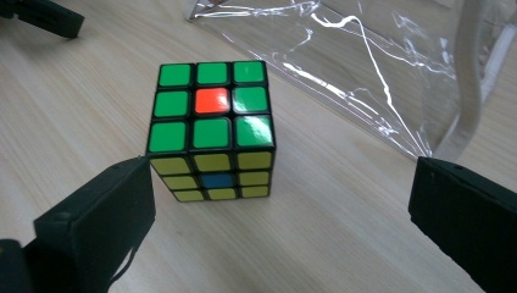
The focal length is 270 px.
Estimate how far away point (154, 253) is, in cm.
14.3
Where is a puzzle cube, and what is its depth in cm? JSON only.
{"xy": [210, 131], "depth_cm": 11.7}
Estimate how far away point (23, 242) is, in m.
0.144
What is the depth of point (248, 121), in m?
0.120
